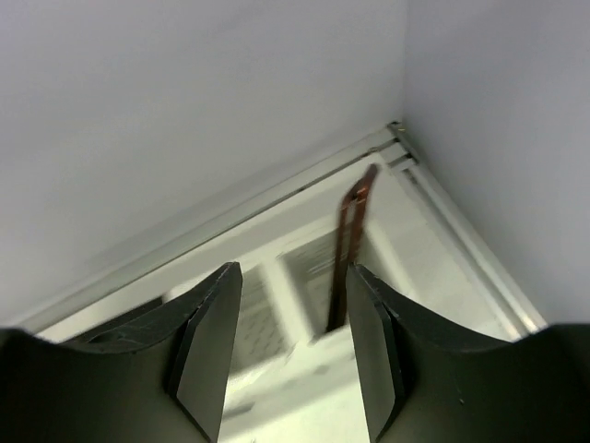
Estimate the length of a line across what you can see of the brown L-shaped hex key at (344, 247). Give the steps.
True size ≈ 1.9 cm
Opposite edges: (336, 245), (358, 250)
Size in pixels = √((358 - 336)² + (250 - 245)²) = 23 px
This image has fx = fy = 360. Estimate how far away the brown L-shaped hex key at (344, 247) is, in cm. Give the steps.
Distance from the camera = focal length × true size / size in pixels = 360 × 1.9 / 23 = 29.7 cm
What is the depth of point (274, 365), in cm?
27.3
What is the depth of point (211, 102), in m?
0.34
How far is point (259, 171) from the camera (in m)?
0.46
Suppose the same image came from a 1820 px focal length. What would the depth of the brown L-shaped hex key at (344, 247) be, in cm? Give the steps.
Distance from the camera = focal length × true size / size in pixels = 1820 × 1.9 / 23 = 150.3 cm
